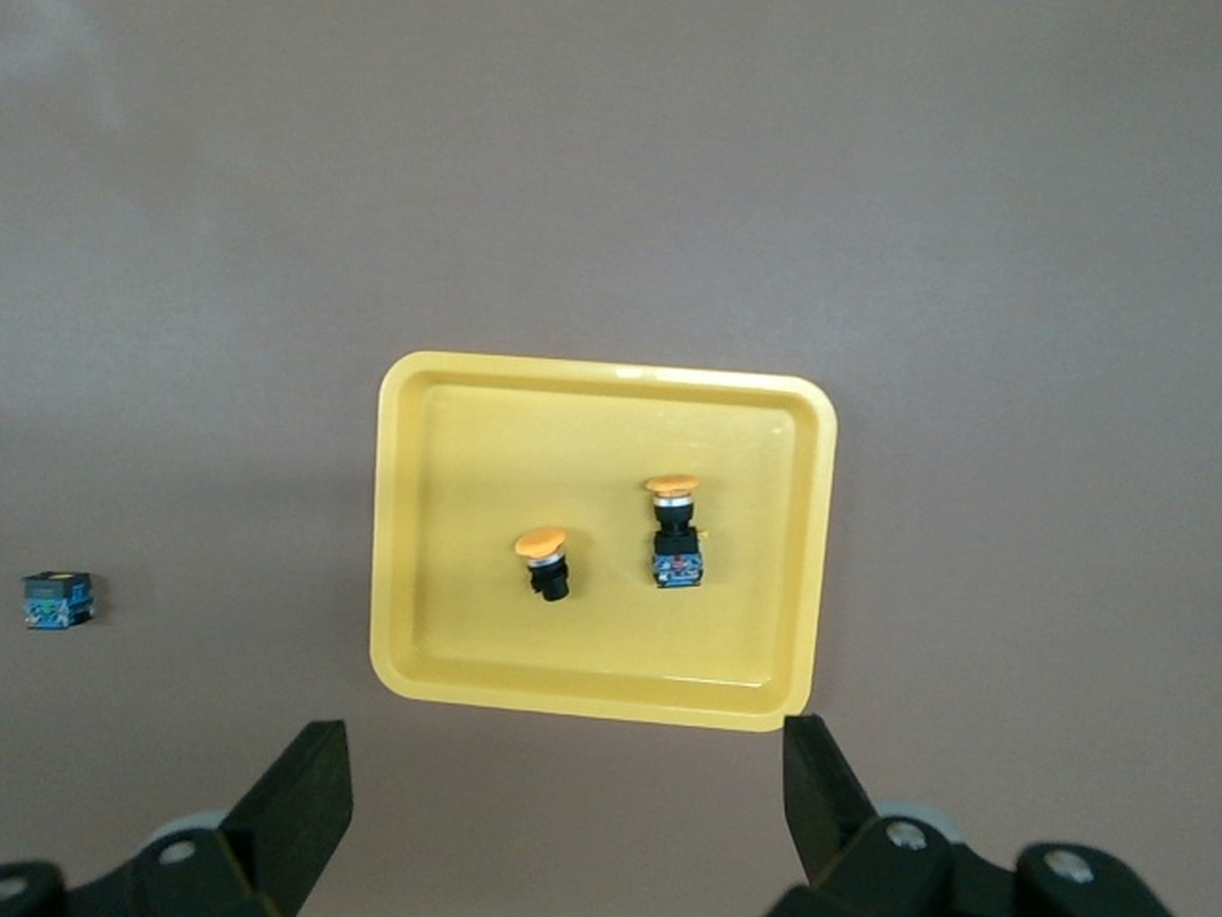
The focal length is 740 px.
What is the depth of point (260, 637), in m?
0.595
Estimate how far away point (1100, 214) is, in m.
0.522
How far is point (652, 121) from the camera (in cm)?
53.8
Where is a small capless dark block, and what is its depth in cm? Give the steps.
Pixel: (58, 602)
Endpoints: (59, 572), (59, 629)
Size in pixels = 629 - 572 = 57 px
Real size ≈ 4.5 cm
Depth = focal length · real size / size in pixels = 740 · 4.5 / 57 = 58.4 cm
